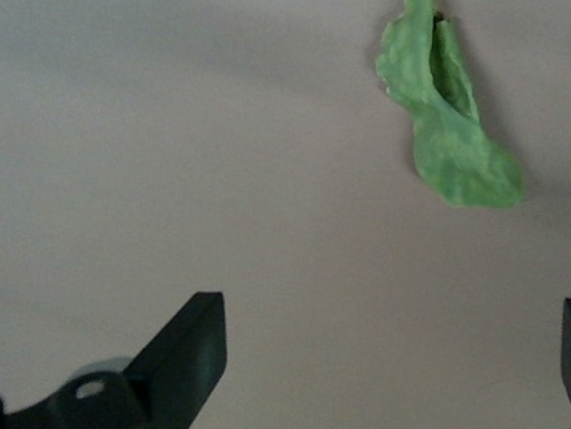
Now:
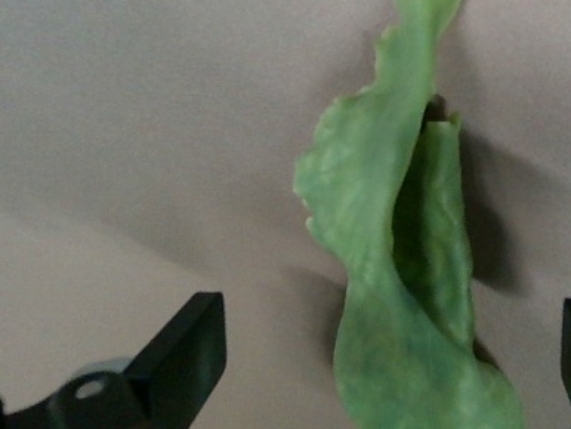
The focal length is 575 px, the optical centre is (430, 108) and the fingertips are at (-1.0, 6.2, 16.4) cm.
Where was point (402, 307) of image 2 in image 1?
[444, 107]
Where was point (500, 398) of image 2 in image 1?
[501, 148]
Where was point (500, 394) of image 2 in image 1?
[500, 145]
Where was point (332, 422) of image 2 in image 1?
[422, 202]
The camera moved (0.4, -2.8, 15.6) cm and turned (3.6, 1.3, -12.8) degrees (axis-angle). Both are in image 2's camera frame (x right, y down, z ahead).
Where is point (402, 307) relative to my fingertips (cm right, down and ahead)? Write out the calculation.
Same point in image 1: (444, 107)
Lens distortion: small
With the camera's turn undone = (444, 107) rotated by (-3.6, -1.3, 12.8) degrees = (427, 145)
Parallax in y = 145 − 307 = -162 px
Pixels from centre = 145 − 108 = 37 px
Depth = (focal length × move down − pixels from centre × move ahead) ÷ parallax = (575 × (-2.8) − 37 × 15.6) ÷ (-162) = (-1610 − 577.2) ÷ (-162) = -2187.2 ÷ (-162) = 13.5 cm
Right of the camera = (x − centre x) × depth ÷ focal length = (402 − 430) × 13.5 ÷ 575 = -0.7 cm
Down from the camera = (y − centre y) × depth ÷ focal length = (307 − 108) × 13.5 ÷ 575 = 4.7 cm
From the fingertips = (right, down, depth) − fingertips = (-0.7, 4.7, 13.5) − (-1.0, 6.2, 16.4) = (0.3, -1.5, -2.9) cm
Between the fingers? maybe
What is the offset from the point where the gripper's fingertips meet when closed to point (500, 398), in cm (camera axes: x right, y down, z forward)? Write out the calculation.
Same point in image 1: (501, 148)
Lens distortion: small
With the camera's turn undone = (501, 148) rotated by (-3.6, -1.3, 12.8) degrees = (474, 197)
Parallax in y = 197 − 398 = -201 px
Pixels from centre = 197 − 108 = 89 px
Depth = (focal length × move down − pixels from centre × move ahead) ÷ parallax = (575 × (-2.8) − 89 × 15.6) ÷ (-201) = (-1610 − 1388.4) ÷ (-201) = -2998.4 ÷ (-201) = 14.9 cm
Right of the camera = (x − centre x) × depth ÷ focal length = (500 − 430) × 14.9 ÷ 575 = 1.8 cm
Down from the camera = (y − centre y) × depth ÷ focal length = (398 − 108) × 14.9 ÷ 575 = 7.5 cm
From the fingertips = (right, down, depth) − fingertips = (1.8, 7.5, 14.9) − (-1.0, 6.2, 16.4) = (2.8, 1.3, -1.5) cm
Between the fingers? maybe
